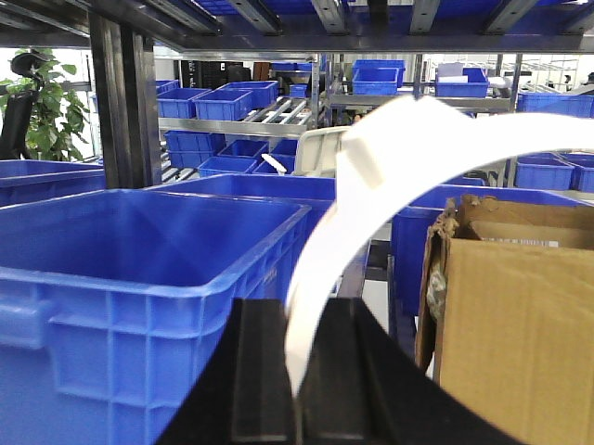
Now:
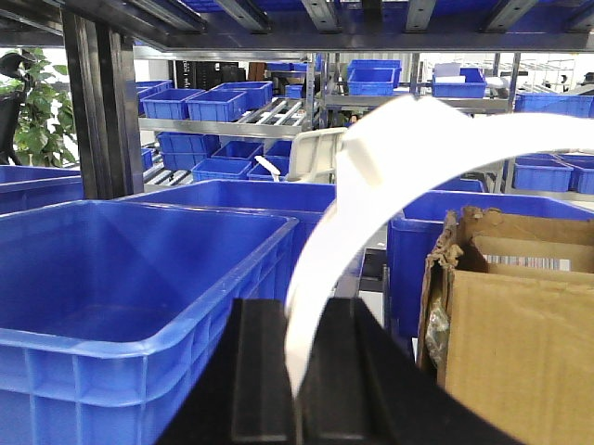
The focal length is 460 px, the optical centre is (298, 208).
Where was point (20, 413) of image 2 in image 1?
[98, 346]
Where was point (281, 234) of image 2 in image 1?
[296, 218]
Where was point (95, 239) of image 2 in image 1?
[124, 224]
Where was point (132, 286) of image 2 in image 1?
[157, 267]
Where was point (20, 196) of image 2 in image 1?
[49, 186]
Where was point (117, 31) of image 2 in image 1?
[139, 32]
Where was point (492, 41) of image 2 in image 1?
[491, 42]
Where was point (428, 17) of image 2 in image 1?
[431, 20]
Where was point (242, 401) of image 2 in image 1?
on the gripper
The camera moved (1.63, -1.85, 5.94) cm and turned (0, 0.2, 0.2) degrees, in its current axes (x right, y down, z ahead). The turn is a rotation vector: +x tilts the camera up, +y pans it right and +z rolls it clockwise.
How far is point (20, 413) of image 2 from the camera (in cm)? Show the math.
Match in image 1: (98, 346)
Lens distortion: small
With the camera's turn undone = (98, 346) rotated by (0, -0.2, -0.2) degrees = (97, 347)
Disparity in x = 97 - 20 = 77 px
Pixels from centre = 97 - 298 = -201 px
Depth = (focal length * move right - pixels from centre * move ahead) / disparity = (460 * 1.63 - (-201) * 5.94) / 77 = (749.8 - (-1193.94)) / 77 = 1943.74 / 77 = 25.2 cm
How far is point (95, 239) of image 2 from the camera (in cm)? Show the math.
Match in image 1: (124, 224)
Lens distortion: small
With the camera's turn undone = (124, 224) rotated by (0, -0.2, -0.2) degrees = (122, 225)
Disparity in x = 122 - 95 = 27 px
Pixels from centre = 122 - 298 = -176 px
Depth = (focal length * move right - pixels from centre * move ahead) / disparity = (460 * 1.63 - (-176) * 5.94) / 27 = (749.8 - (-1045.44)) / 27 = 1795.24 / 27 = 66.5 cm
